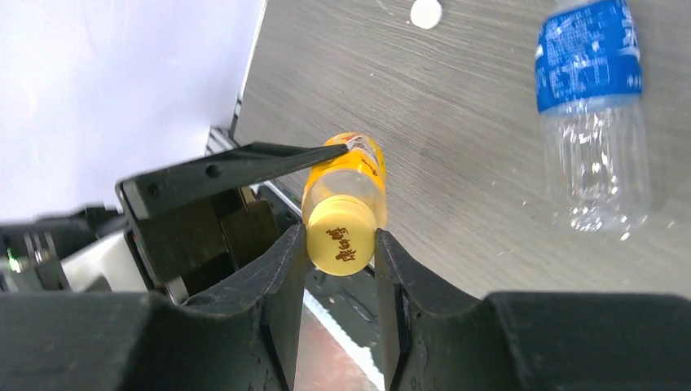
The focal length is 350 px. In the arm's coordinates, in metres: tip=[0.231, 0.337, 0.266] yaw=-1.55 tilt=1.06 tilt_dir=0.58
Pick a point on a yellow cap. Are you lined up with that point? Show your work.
Yellow cap: pixel (341, 224)
Going straight down, the gripper lands at: (340, 236)
Gap right in the image ≈ 0.006 m
Gap up in the image ≈ 0.007 m
Image right, in the arm's axes = (cos(yaw), sin(yaw)) = (cos(-1.55), sin(-1.55)) = (0.021, -1.000)
Image up, in the arm's axes = (-sin(yaw), cos(yaw)) = (1.000, 0.021)
Move = gap right × image right + gap up × image up = 0.006 × (0.021, -1.000) + 0.007 × (1.000, 0.021) = (0.007, -0.006) m
New position = tip + move = (0.231, 0.337) + (0.007, -0.006) = (0.238, 0.331) m
Distance to move = √(0.007² + (-0.006)²) = 0.009 m
Lined up (within 0.02 m)? 0.009 < 0.02, so yes
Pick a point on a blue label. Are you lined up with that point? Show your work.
Blue label: pixel (588, 52)
Going straight down, the gripper lands at: (340, 236)
Gap right in the image ≈ 0.054 m
Gap up in the image ≈ 0.115 m
Image right, in the arm's axes = (cos(yaw), sin(yaw)) = (cos(-1.55), sin(-1.55)) = (0.021, -1.000)
Image up, in the arm's axes = (-sin(yaw), cos(yaw)) = (1.000, 0.021)
Move = gap right × image right + gap up × image up = 0.054 × (0.021, -1.000) + 0.115 × (1.000, 0.021) = (0.116, -0.052) m
New position = tip + move = (0.231, 0.337) + (0.116, -0.052) = (0.347, 0.285) m
Distance to move = √(0.116² + (-0.052)²) = 0.127 m
Lined up (within 0.02 m)? 0.127 ≥ 0.02, so no
